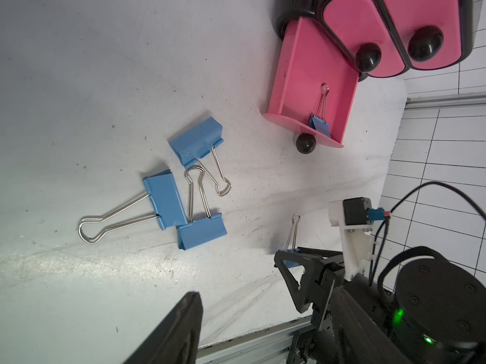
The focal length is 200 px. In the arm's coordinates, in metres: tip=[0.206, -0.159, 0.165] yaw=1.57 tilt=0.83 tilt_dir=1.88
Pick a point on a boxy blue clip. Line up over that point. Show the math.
Boxy blue clip: pixel (162, 192)
Going straight down, the gripper lands at: (146, 211)
Gap right in the image ≈ 0.012 m
Gap up in the image ≈ 0.017 m
Image right, in the arm's axes = (cos(yaw), sin(yaw)) = (cos(1.57), sin(1.57)) = (0.001, 1.000)
Image up, in the arm's axes = (-sin(yaw), cos(yaw)) = (-1.000, 0.001)
Move = gap right * image right + gap up * image up = 0.012 * (0.001, 1.000) + 0.017 * (-1.000, 0.001) = (-0.017, 0.012) m
Goal = tip + move = (0.206, -0.159) + (-0.017, 0.012) = (0.189, -0.147) m
Length of the move = sqrt((-0.017)^2 + 0.012^2) = 0.021 m
Lined up before moving (within 0.02 m)? 0.021 >= 0.02, so no
